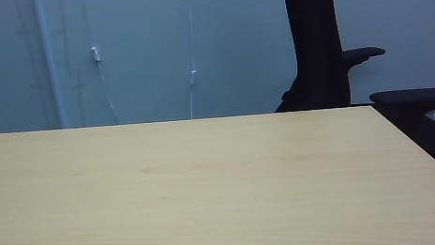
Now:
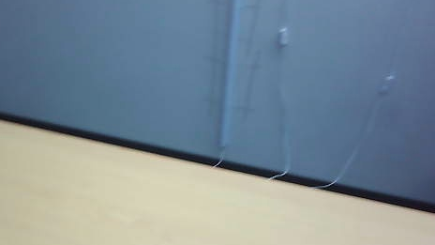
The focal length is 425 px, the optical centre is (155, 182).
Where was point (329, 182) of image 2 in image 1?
hidden
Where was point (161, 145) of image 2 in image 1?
hidden
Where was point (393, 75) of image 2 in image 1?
[196, 69]
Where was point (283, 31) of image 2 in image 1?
[94, 49]
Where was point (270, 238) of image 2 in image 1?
[65, 162]
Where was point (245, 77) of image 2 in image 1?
[73, 97]
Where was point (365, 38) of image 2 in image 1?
[164, 41]
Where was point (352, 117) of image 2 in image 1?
[176, 113]
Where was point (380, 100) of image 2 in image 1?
[192, 93]
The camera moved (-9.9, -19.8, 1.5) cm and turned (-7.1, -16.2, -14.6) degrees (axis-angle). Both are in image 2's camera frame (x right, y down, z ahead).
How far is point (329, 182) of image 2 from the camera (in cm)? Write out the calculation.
Same point in image 1: hidden, so can't triangulate
Depth by eye ≈ 221.7 cm
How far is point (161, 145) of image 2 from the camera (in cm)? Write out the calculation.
Same point in image 1: hidden, so can't triangulate
Depth by eye ≈ 252.4 cm
